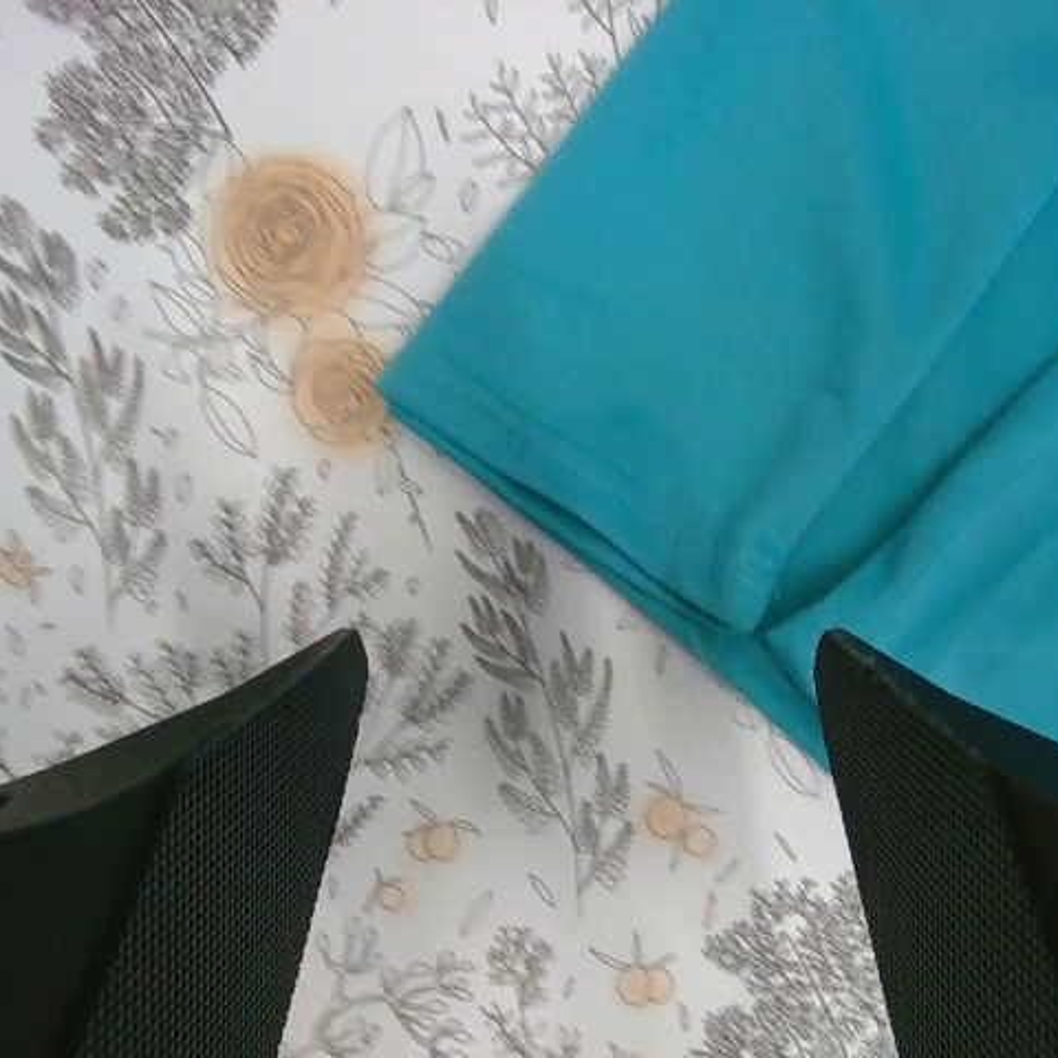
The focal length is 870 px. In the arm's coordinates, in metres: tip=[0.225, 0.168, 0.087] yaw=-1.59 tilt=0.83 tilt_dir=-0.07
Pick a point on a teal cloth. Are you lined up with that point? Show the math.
Teal cloth: at (882, 325)
Spot straight below the gripper: (574, 599)
Gap right in the picture ≈ 0.077 m
Gap up in the picture ≈ 0.070 m
Picture right, in the arm's axes = (cos(yaw), sin(yaw)) = (cos(-1.59), sin(-1.59)) = (-0.019, -1.000)
Picture up, in the arm's axes = (-sin(yaw), cos(yaw)) = (1.000, -0.019)
Move = gap right * picture right + gap up * picture up = 0.077 * (-0.019, -1.000) + 0.070 * (1.000, -0.019) = (0.069, -0.078) m
New position = tip + move = (0.225, 0.168) + (0.069, -0.078) = (0.294, 0.090) m
Length of the move = sqrt(0.069^2 + (-0.078)^2) = 0.104 m
Lined up (within 0.02 m)? 0.104 >= 0.02, so no
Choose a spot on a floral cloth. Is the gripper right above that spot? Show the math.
Floral cloth: at (181, 214)
Spot straight below the gripper: (574, 599)
Gap right in the picture ≈ -0.100 m
Gap up in the picture ≈ 0.097 m
Picture right, in the arm's axes = (cos(yaw), sin(yaw)) = (cos(-1.59), sin(-1.59)) = (-0.019, -1.000)
Picture up, in the arm's axes = (-sin(yaw), cos(yaw)) = (1.000, -0.019)
Move = gap right * picture right + gap up * picture up = -0.100 * (-0.019, -1.000) + 0.097 * (1.000, -0.019) = (0.099, 0.098) m
New position = tip + move = (0.225, 0.168) + (0.099, 0.098) = (0.324, 0.266) m
Length of the move = sqrt(0.099^2 + 0.098^2) = 0.139 m
Lined up (within 0.02 m)? 0.139 >= 0.02, so no
